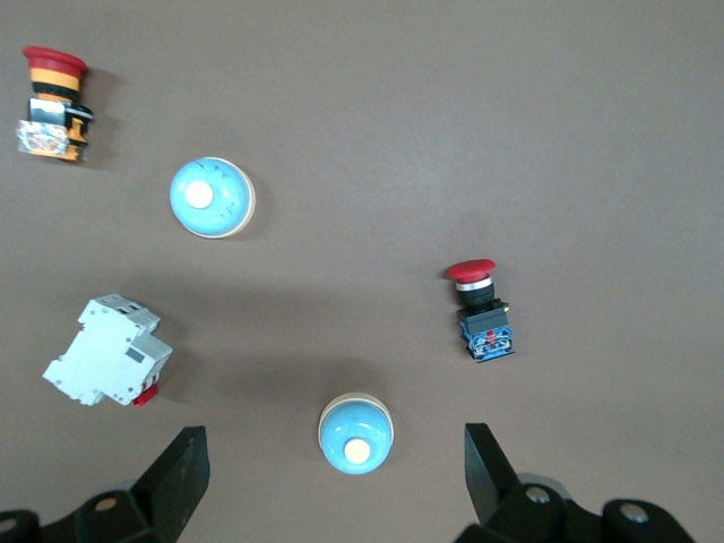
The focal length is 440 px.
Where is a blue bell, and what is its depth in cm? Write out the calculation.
Pixel: (355, 432)
Opposite edges: (355, 394), (355, 474)
Apparent size = 474 - 394 = 80 px
Physical size: about 6.2 cm
Distance = focal length * physical size / apparent size = 440 * 6.2 / 80 = 34.1 cm
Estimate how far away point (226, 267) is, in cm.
36.5
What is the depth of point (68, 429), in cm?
37.3
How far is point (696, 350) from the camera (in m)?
0.383
